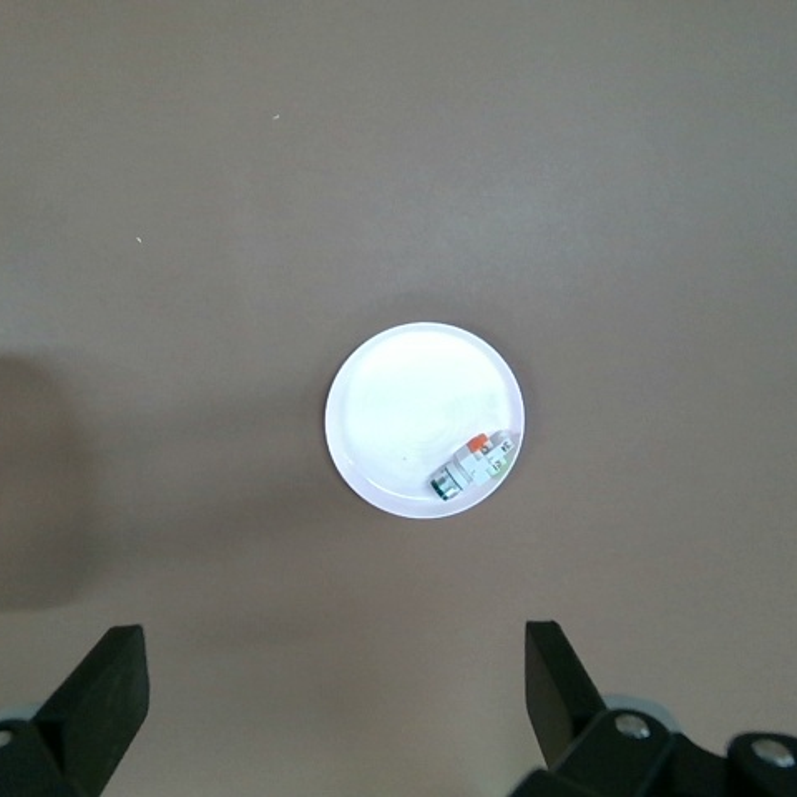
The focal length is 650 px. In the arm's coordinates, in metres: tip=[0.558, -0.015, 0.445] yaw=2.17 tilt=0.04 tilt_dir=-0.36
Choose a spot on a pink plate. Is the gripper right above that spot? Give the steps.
Pink plate: at (402, 400)
Where the gripper would land: (378, 398)
Error right in the image ≈ 0.023 m
Error up in the image ≈ -0.002 m
Image right, in the arm's axes = (cos(yaw), sin(yaw)) = (cos(2.17), sin(2.17)) = (-0.564, 0.826)
Image up, in the arm's axes = (-sin(yaw), cos(yaw)) = (-0.826, -0.564)
Move = error right × image right + error up × image up = 0.023 × (-0.564, 0.826) + (-0.002) × (-0.826, -0.564) = (-0.011, 0.020) m
Target = tip + move = (0.558, -0.015) + (-0.011, 0.020) = (0.547, 0.005) m
Distance to move = √((-0.011)² + 0.020²) = 0.023 m
Lined up (within 0.02 m)? 0.023 ≥ 0.02, so no
